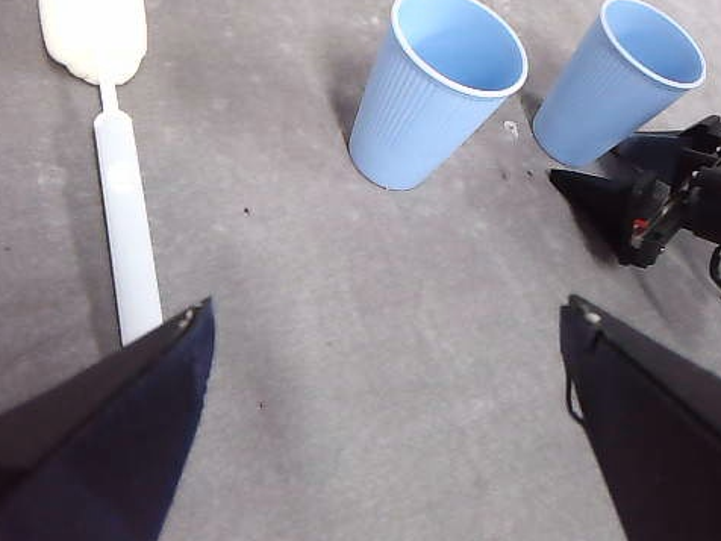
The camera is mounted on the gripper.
**If a divider were set up midway between the handle and the cup, which compartment would the cup end up in, from the camera's view: left or right?**
Right

**Sorting the handle and the cup by pixel x in descending order, which comes first, the handle or the cup?**
The cup

**Measuring distance in pixels from the image's bottom edge, which of the handle or the cup is farther?**
The cup

